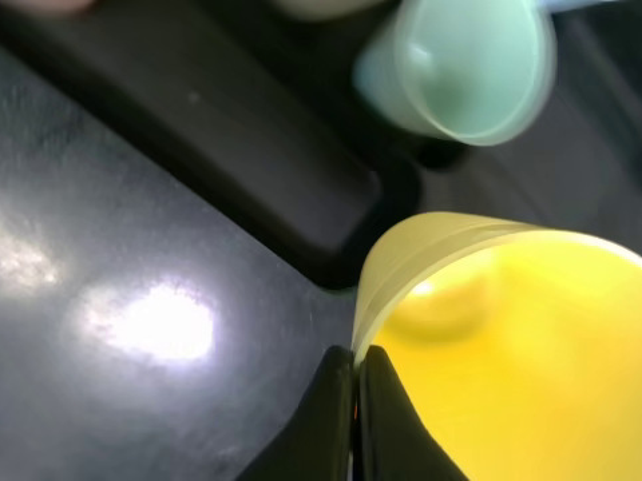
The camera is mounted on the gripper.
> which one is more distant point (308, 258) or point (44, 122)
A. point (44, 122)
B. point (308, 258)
B
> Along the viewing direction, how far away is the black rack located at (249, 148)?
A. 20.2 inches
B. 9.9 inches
B
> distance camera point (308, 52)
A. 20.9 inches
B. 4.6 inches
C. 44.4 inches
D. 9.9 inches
D
